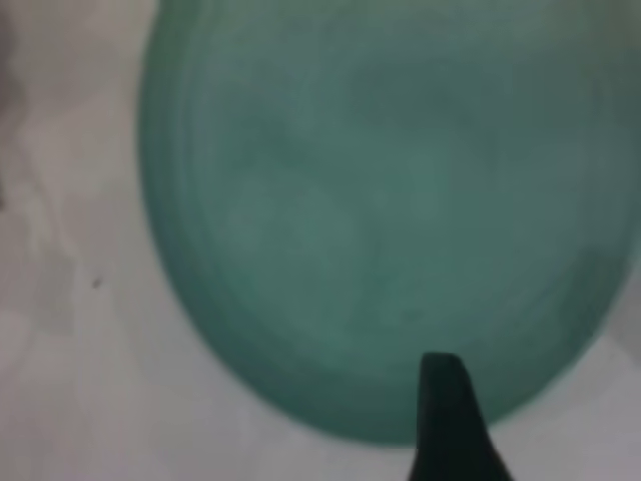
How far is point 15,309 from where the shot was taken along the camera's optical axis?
408 millimetres

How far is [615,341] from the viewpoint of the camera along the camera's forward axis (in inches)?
7.53

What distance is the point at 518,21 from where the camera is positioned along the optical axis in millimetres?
192

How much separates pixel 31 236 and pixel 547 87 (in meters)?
0.319

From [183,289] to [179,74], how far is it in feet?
0.335

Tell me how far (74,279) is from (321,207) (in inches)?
7.38

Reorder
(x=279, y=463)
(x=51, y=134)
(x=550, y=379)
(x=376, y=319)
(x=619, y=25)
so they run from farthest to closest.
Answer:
(x=51, y=134) > (x=279, y=463) > (x=376, y=319) > (x=550, y=379) > (x=619, y=25)

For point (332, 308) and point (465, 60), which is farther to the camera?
point (332, 308)

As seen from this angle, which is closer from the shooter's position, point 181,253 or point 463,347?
point 463,347

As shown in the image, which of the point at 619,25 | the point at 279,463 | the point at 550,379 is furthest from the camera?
the point at 279,463

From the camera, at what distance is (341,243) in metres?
0.247

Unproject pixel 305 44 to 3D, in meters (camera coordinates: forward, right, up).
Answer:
(0.241, -0.004, 0.079)

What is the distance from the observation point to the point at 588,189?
0.620ft

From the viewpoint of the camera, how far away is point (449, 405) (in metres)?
0.101

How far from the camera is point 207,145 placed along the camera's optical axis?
0.281m

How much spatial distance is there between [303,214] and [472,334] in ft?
0.276

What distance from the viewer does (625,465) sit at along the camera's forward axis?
19.4 cm

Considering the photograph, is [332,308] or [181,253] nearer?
[332,308]

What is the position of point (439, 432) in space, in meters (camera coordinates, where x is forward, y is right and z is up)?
(0.094, 0.019, -0.029)

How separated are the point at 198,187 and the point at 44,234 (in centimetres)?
14.4

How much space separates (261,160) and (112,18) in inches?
4.80

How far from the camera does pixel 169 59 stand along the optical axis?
11.17 inches

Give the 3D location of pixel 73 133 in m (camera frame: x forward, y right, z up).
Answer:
(0.344, -0.135, 0.063)
